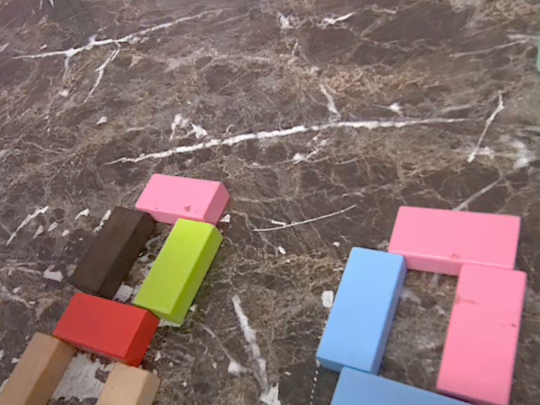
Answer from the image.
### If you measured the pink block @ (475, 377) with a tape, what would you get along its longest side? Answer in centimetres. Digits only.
6.0

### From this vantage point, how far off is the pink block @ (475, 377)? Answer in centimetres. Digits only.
20.3

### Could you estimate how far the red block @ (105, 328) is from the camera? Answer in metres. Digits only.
0.283

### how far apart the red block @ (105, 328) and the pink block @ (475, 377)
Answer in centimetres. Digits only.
20.6

